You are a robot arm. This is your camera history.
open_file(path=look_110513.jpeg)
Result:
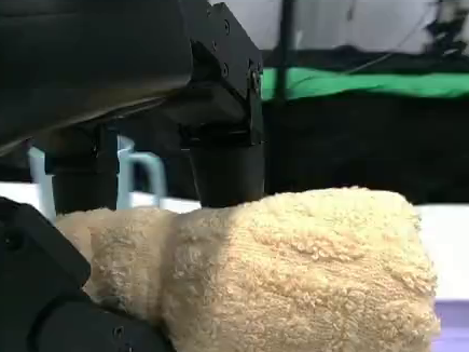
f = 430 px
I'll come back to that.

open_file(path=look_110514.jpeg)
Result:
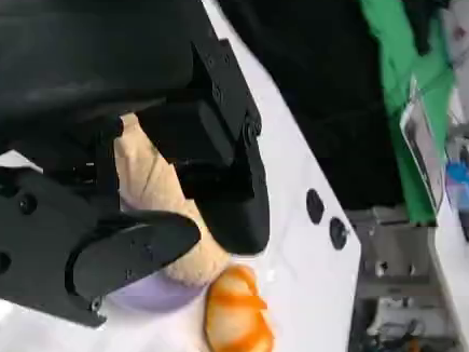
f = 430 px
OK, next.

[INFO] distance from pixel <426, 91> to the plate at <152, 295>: 101.4cm.
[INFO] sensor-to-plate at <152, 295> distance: 36.9cm.
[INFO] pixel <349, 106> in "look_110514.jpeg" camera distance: 92.9cm.
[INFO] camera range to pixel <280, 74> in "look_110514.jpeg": 93.4cm.
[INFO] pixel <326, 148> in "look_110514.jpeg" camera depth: 101.0cm.
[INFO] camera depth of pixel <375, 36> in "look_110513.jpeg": 136.7cm.
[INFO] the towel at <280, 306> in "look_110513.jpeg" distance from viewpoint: 10.8cm.
